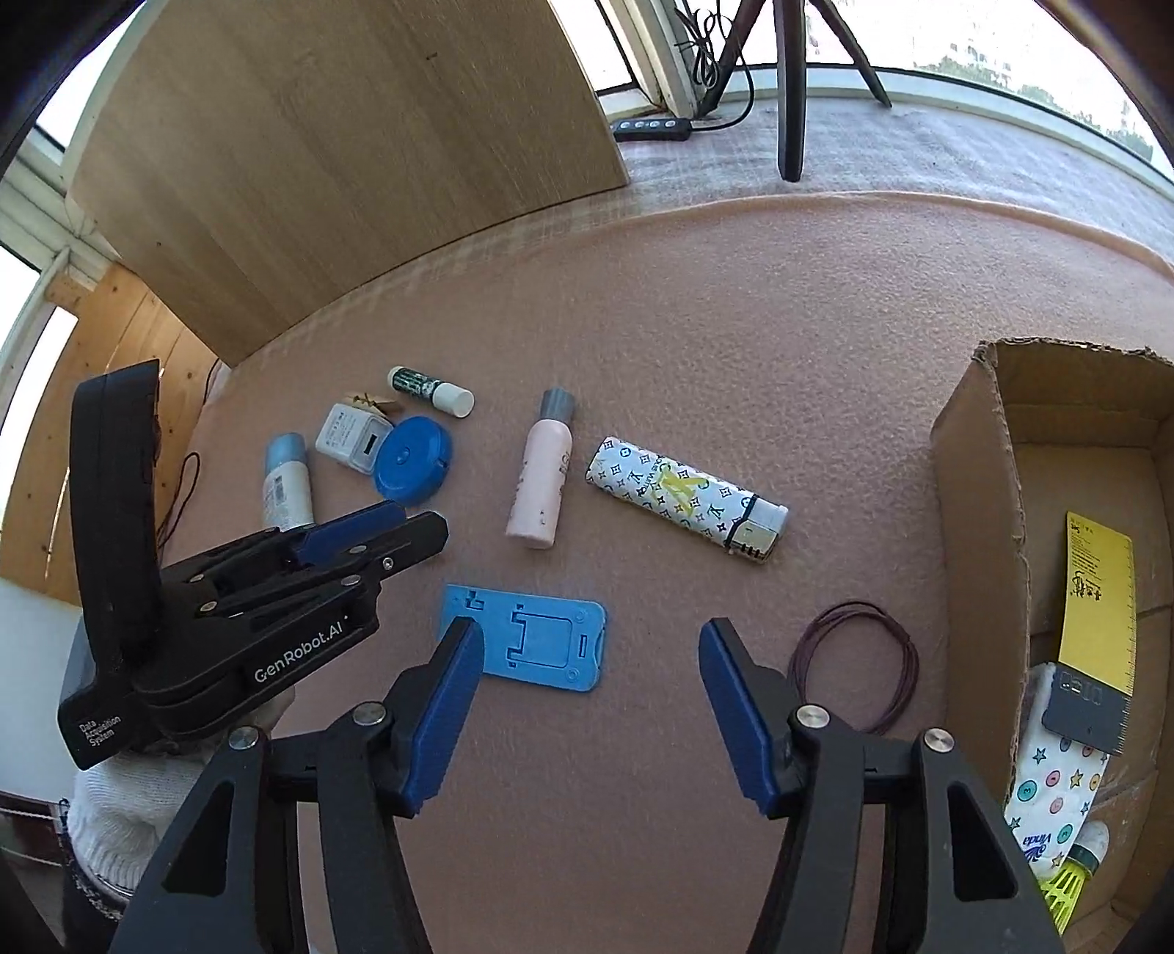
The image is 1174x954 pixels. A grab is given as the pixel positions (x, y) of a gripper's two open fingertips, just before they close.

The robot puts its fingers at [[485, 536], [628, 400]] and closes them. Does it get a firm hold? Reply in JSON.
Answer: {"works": false, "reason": "slips"}

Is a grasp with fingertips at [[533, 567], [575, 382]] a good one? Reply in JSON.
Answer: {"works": true}

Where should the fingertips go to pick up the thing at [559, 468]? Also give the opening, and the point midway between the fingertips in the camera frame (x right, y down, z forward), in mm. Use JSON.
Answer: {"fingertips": [[516, 469], [594, 469]], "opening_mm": 40, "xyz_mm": [-16, -18, 201]}

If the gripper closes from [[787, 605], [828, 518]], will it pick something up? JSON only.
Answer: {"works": false, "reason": "misses"}

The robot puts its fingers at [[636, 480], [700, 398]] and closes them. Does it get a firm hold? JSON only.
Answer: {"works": false, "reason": "finger_hits_object"}

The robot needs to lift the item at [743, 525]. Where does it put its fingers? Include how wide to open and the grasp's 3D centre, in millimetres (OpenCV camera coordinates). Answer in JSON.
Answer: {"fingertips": [[658, 548], [709, 452]], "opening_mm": 44, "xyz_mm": [38, -4, 177]}

